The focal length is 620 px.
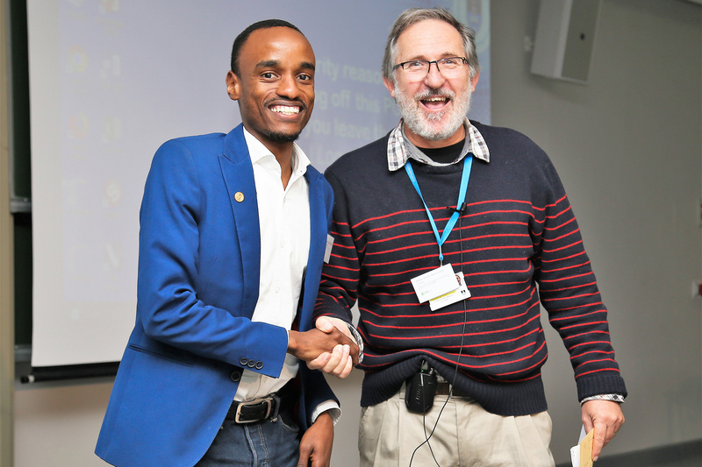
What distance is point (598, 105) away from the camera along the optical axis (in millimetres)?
4480

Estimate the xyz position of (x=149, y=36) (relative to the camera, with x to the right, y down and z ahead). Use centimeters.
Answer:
(-87, -85, 268)

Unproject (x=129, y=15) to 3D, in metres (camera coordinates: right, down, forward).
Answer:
(-0.93, -0.92, 2.62)

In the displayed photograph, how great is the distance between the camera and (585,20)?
3.91m

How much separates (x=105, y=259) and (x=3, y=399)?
65 cm

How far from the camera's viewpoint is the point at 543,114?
4203 millimetres

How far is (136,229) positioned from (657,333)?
13.0 feet

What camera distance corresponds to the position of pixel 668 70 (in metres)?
4.86

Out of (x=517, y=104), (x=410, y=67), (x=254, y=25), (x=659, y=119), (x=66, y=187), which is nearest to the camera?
(x=254, y=25)

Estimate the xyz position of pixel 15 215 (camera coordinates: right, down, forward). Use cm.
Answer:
(-136, -7, 252)

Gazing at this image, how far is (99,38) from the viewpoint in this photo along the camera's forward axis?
2555 mm

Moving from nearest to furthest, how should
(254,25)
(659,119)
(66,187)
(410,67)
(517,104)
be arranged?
(254,25) < (410,67) < (66,187) < (517,104) < (659,119)

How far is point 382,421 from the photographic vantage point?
1779mm

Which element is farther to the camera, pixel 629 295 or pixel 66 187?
pixel 629 295

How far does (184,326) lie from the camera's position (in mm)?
1266

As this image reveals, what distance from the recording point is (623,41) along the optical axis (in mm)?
4602

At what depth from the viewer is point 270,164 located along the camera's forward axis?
1.54 meters

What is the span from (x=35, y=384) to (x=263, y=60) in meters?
1.88

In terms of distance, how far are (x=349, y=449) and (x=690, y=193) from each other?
344 centimetres

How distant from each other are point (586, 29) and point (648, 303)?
83.6 inches

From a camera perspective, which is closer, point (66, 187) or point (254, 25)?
point (254, 25)

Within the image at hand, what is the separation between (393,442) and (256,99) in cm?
100

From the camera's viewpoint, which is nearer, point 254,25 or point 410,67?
point 254,25
